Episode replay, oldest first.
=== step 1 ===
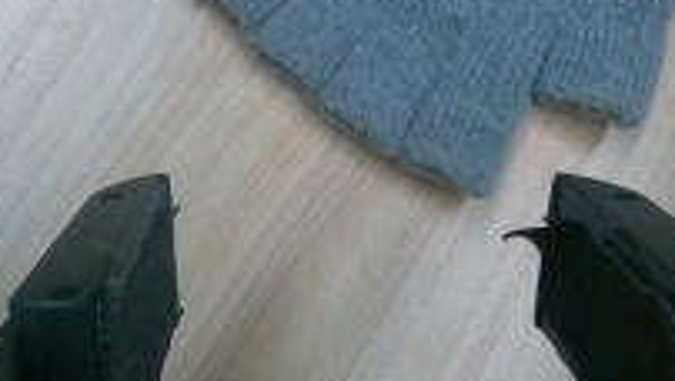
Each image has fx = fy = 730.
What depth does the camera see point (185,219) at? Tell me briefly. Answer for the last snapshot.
Maybe 17.3 cm.
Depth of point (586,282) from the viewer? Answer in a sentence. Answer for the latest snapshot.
It's roughly 9.9 cm from the lens.
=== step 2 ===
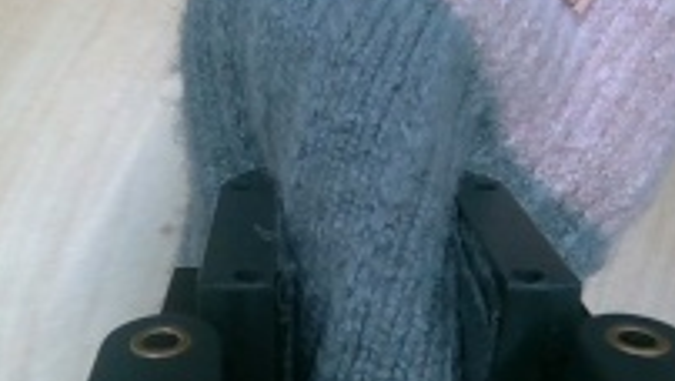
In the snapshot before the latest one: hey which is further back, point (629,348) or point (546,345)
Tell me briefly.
Point (546,345), I'd say.
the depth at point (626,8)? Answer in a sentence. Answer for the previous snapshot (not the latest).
It's about 20.0 cm away.
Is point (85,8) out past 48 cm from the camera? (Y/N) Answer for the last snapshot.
N
